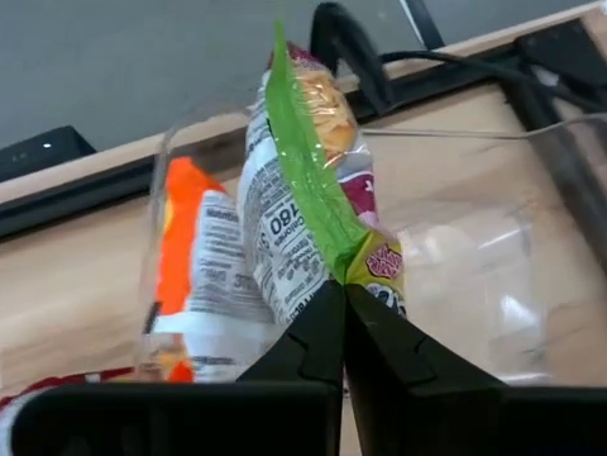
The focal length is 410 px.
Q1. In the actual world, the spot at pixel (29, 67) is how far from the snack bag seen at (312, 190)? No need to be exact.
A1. Around 1556 mm

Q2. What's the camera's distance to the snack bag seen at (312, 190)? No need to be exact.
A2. Around 118 mm

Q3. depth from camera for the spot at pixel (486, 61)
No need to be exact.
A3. Around 327 mm

